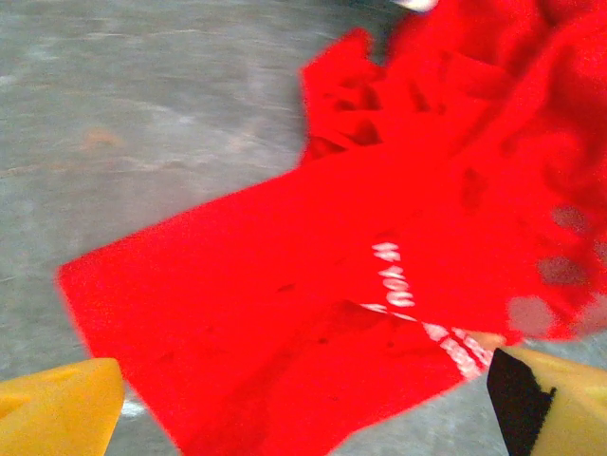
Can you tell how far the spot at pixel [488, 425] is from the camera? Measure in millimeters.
About 224 mm.
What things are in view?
There is a red piece of fabric on a grey surface, two yellow gripper fingers, and part of a small white object at the top edge.
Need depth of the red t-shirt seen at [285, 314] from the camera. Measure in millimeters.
About 190 mm.
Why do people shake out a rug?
To get rid of dust and crumbs
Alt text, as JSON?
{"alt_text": "Crumpled red fabric with white lettering on a grey surface, between two yellow gripper fingers"}
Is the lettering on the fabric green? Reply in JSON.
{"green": false, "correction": "The lettering is white."}
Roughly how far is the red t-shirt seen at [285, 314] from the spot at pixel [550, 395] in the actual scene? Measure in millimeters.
About 131 mm.
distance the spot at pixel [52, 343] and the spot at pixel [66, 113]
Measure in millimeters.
About 118 mm.
